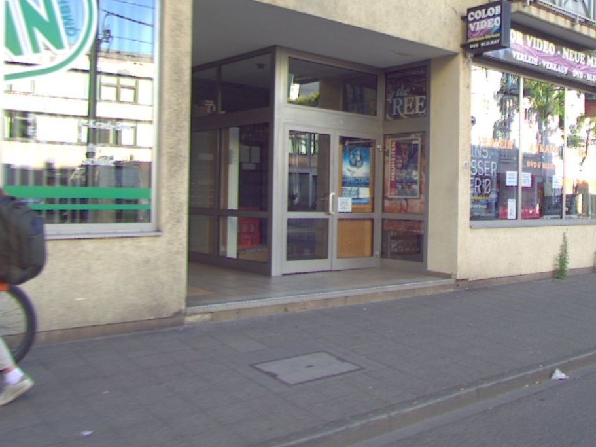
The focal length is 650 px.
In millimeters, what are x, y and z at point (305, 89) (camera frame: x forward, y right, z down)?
(12318, 167, -2466)

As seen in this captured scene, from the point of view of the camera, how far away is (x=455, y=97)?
8887 mm

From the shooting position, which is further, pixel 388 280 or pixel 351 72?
pixel 351 72

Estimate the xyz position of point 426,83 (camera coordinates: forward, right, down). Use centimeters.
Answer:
(944, 190, -199)

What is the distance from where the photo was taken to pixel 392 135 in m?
10.0

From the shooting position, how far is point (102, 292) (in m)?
5.83

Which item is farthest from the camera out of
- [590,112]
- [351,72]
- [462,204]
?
[590,112]

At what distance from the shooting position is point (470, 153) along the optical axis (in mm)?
8975

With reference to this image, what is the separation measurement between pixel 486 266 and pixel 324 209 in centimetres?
248

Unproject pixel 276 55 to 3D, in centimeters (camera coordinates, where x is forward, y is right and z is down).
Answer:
(866, -28, -218)

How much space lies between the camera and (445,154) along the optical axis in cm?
907

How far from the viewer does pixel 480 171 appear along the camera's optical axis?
981 centimetres

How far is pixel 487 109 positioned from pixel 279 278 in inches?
172

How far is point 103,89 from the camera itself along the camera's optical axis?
6203mm

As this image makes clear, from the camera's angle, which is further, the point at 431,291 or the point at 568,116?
the point at 568,116

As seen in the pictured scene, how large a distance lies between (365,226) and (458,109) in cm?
225

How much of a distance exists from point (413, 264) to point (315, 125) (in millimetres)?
2447

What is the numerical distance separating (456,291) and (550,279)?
2.25m

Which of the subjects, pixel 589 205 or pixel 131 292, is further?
pixel 589 205

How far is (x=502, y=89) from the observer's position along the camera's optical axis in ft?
33.3

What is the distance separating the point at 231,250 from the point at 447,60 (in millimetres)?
4113

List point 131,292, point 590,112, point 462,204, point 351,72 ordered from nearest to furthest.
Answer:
1. point 131,292
2. point 462,204
3. point 351,72
4. point 590,112

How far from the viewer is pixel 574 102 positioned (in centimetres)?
1149
